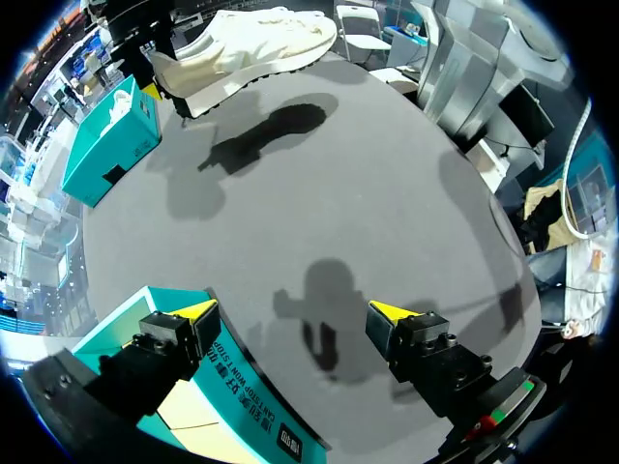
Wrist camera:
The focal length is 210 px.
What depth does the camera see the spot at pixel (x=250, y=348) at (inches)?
10.5 in
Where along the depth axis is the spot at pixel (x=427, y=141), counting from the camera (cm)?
36.5 cm
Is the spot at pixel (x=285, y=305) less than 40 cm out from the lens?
yes
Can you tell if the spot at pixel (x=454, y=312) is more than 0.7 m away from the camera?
no
